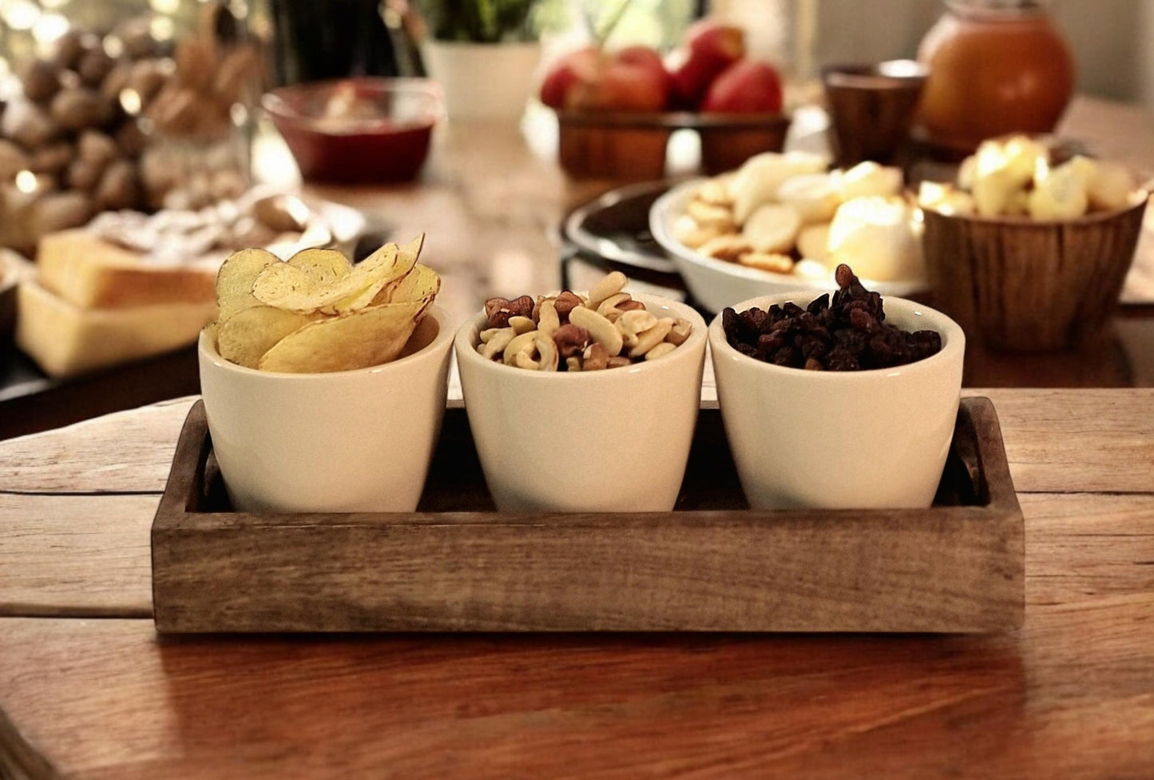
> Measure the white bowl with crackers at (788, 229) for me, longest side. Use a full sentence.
The estimated length of the white bowl with crackers at (788, 229) is 6.2 inches.
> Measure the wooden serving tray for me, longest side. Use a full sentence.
The estimated length of the wooden serving tray is 12.2 inches.
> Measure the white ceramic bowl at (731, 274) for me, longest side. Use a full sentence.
The estimated length of the white ceramic bowl at (731, 274) is 6.4 inches.
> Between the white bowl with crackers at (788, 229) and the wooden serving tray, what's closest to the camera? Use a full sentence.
Comparing the white bowl with crackers at (788, 229) and the wooden serving tray, the smaller distance from the camera belongs to the wooden serving tray.
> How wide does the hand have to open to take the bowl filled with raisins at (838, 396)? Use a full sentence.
The real width of the bowl filled with raisins at (838, 396) is roughly 3.5 inches.
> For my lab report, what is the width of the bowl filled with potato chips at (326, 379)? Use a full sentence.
The estimated width of the bowl filled with potato chips at (326, 379) is 3.6 inches.
